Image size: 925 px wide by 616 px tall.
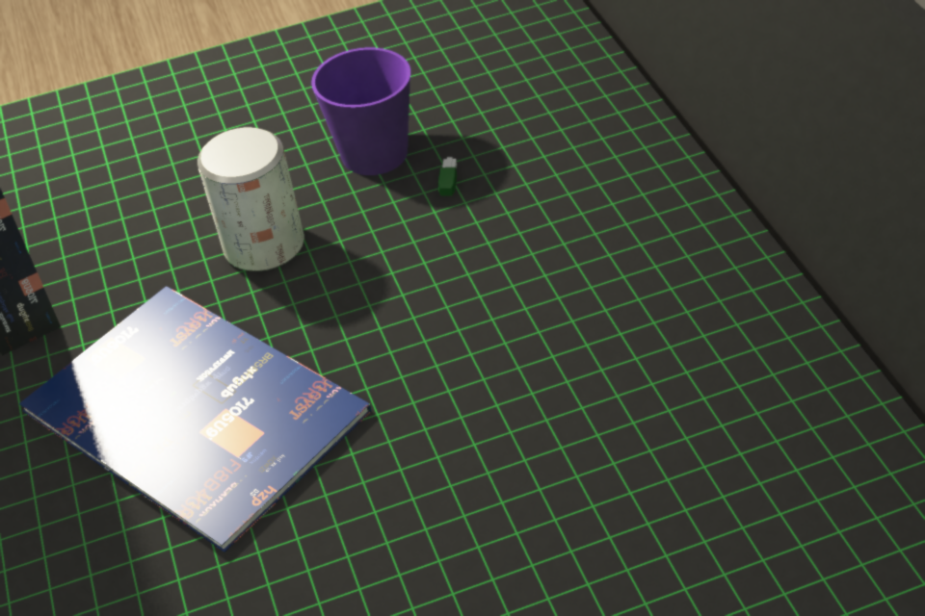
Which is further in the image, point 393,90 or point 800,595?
point 393,90

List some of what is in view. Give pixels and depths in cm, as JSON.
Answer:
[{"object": "plug", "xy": [447, 177], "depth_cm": 127.1}, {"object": "can", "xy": [251, 198], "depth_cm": 115.8}]

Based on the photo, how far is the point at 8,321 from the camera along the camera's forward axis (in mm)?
1160

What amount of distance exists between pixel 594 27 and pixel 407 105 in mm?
279

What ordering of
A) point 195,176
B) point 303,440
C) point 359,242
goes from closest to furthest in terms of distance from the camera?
point 303,440 < point 359,242 < point 195,176

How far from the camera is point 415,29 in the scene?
4.819ft

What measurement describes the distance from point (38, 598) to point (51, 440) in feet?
0.496

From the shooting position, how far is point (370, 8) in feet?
4.941

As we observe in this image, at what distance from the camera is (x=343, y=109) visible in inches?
48.57

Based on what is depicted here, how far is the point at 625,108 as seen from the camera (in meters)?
1.339

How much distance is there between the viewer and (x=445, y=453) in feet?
3.467

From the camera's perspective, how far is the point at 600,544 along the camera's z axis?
98.5 centimetres

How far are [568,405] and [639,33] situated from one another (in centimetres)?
48.2

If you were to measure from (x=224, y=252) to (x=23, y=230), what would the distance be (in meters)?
0.215

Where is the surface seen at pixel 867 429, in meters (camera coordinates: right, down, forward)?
(0.306, 0.092, 1.035)

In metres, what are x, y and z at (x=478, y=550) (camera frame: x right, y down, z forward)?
(0.012, 0.175, 0.991)

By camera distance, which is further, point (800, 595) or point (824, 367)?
point (824, 367)

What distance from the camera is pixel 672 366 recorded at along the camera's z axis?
1098 mm
